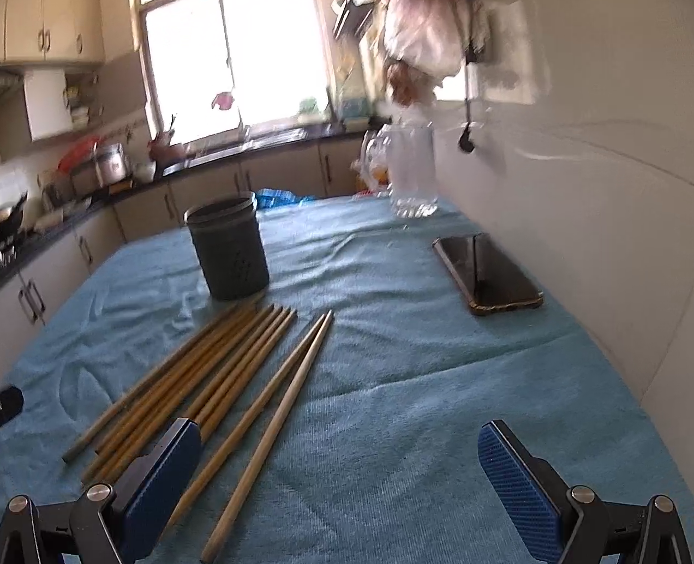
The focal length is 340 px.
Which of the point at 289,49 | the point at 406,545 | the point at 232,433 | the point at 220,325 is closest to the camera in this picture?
the point at 406,545

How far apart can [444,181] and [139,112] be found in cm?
192.2

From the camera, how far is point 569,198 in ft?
1.328

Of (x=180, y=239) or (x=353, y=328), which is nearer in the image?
(x=353, y=328)

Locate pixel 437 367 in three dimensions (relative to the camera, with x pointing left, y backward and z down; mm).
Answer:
(-68, -238, 63)

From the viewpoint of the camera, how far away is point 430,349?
0.843 ft

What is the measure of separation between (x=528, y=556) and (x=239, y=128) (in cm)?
221.2

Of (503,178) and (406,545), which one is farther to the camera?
(503,178)

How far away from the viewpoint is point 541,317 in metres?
0.273

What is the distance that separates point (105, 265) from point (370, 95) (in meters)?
1.577

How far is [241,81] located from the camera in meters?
1.750

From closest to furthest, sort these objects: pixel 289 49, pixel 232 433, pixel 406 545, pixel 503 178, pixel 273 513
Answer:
pixel 406 545
pixel 273 513
pixel 232 433
pixel 503 178
pixel 289 49

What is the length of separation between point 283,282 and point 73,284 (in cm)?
125.1

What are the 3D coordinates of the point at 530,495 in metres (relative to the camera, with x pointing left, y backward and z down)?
(-0.048, -0.063, 0.052)

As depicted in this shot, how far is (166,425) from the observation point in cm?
21.1

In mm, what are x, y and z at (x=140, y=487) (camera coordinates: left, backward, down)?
(53, -61, 50)

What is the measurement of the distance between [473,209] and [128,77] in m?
2.174

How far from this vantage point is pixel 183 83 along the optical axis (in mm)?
1694

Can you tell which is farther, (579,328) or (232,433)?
(579,328)

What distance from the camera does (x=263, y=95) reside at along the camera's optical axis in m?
1.810

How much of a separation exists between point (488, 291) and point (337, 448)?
0.686 ft

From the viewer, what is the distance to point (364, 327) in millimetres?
294

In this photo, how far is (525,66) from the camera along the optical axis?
0.408 meters
